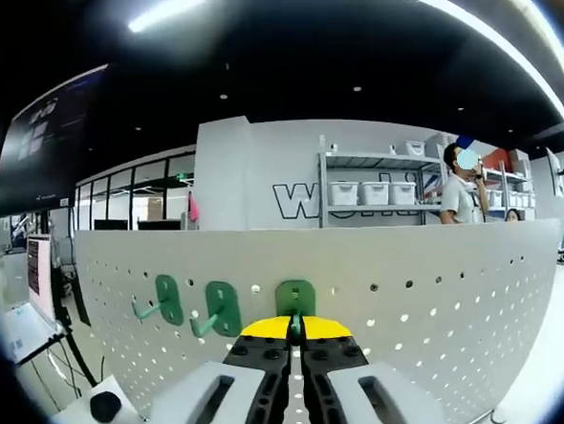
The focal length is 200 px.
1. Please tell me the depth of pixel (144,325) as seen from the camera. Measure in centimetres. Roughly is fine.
14 cm.
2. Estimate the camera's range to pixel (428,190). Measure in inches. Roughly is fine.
97 in.
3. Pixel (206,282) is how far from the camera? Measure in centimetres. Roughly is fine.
13 cm.
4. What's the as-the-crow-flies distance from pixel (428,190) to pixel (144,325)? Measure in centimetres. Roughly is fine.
332 cm.
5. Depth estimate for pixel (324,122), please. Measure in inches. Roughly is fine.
105 in.
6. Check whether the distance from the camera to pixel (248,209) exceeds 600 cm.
No.
